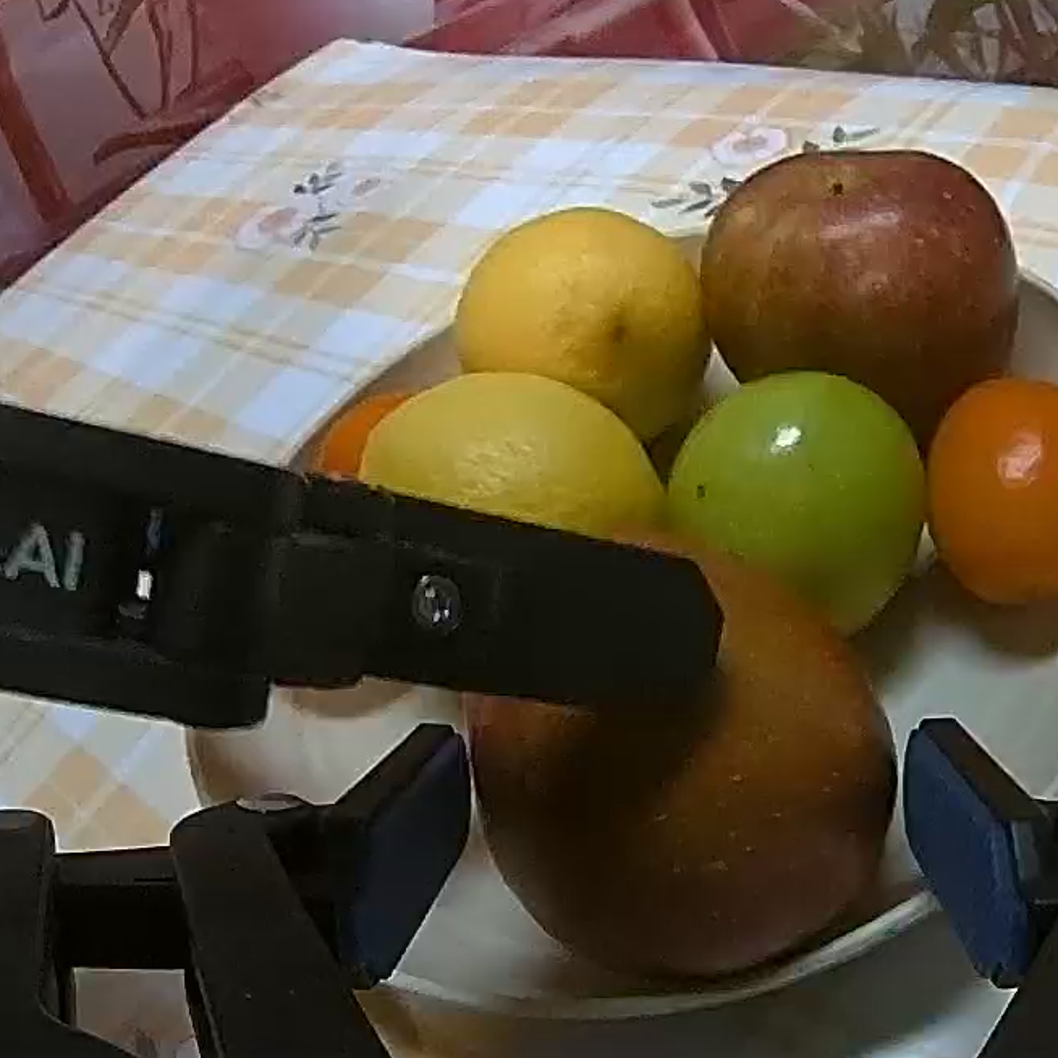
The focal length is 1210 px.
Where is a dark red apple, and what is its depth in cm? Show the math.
Location: (872, 270)
Edge pixels: (713, 222), (1013, 329)
Size in pixels = √((1013 − 713)² + (329 − 222)²) = 319 px
Real size ≈ 6.3 cm
Distance from the camera = focal length × real size / size in pixels = 1210 × 6.3 / 319 = 23.9 cm
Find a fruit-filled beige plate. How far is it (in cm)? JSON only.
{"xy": [1044, 686], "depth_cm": 19.9}
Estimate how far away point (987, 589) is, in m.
0.207
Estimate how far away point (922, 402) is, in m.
0.225
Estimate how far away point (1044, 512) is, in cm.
20.0
